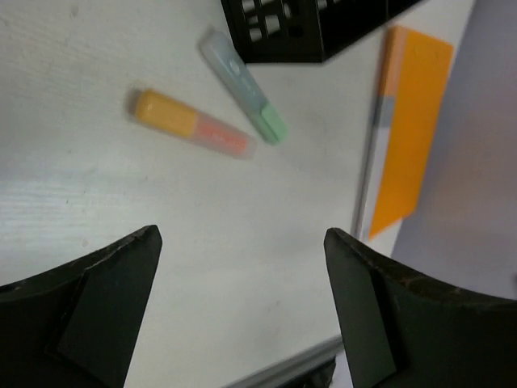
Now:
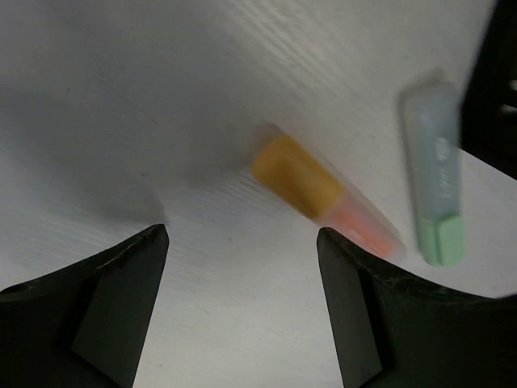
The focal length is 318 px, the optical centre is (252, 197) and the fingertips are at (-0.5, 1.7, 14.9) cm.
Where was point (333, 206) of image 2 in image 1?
[195, 125]
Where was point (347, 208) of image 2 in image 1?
[204, 123]
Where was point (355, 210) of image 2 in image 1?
[210, 123]
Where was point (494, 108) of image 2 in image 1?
[247, 35]
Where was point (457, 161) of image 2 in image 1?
[247, 71]
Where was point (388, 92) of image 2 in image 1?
[190, 47]
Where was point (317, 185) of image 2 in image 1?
[181, 116]
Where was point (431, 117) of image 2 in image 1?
[220, 52]
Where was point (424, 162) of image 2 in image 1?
[230, 78]
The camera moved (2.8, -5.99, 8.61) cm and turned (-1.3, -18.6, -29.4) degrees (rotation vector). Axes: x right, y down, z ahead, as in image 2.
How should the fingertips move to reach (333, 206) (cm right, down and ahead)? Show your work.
Same point in image 1: (195, 125)
Lens distortion: small
Without the rotation = (195, 125) rotated by (1.3, 18.6, 29.4) degrees = (340, 124)
Parallax in y = 124 - 206 = -82 px
Pixels from centre = 124 - 197 = -73 px
Depth = (focal length * move down - pixels from centre * move ahead) / parallax = (318 * (-5.99) - (-73) * 8.61) / (-82) = (-1904.82 - (-628.53)) / (-82) = -1276.29 / (-82) = 15.6 cm
Right of the camera = (x - centre x) * depth / focal length = (333 - 252) * 15.6 / 318 = 4.0 cm
Down from the camera = (y - centre y) * depth / focal length = (206 - 197) * 15.6 / 318 = 0.4 cm
Offset = (right, down, depth) - fingertips = (4.0, 0.4, 15.6) - (-0.5, 1.7, 14.9) = (4.5, -1.3, 0.7) cm
If I closed now, would that point be between the fingertips? maybe
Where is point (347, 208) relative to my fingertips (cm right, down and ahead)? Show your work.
Same point in image 1: (204, 123)
Lens distortion: small
Without the rotation = (204, 123) rotated by (1.3, 18.6, 29.4) degrees = (350, 126)
Parallax in y = 126 - 208 = -82 px
Pixels from centre = 126 - 197 = -71 px
Depth = (focal length * move down - pixels from centre * move ahead) / parallax = (318 * (-5.99) - (-71) * 8.61) / (-82) = (-1904.82 - (-611.31)) / (-82) = -1293.51 / (-82) = 15.8 cm
Right of the camera = (x - centre x) * depth / focal length = (347 - 252) * 15.8 / 318 = 4.7 cm
Down from the camera = (y - centre y) * depth / focal length = (208 - 197) * 15.8 / 318 = 0.5 cm
Offset = (right, down, depth) - fingertips = (4.7, 0.5, 15.8) - (-0.5, 1.7, 14.9) = (5.2, -1.2, 0.9) cm
If I closed now, would that point be between the fingertips? no
